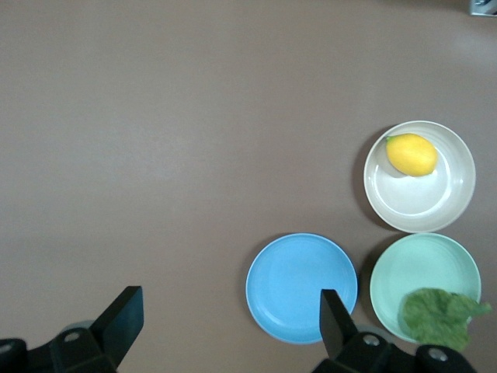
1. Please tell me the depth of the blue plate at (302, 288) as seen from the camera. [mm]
549 millimeters
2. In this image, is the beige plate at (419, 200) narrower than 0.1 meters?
no
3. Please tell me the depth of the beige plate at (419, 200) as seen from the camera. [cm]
54.3 centimeters
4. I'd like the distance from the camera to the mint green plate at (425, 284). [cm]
54.9 centimeters
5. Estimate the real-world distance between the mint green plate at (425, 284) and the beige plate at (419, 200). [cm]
15.5 centimeters
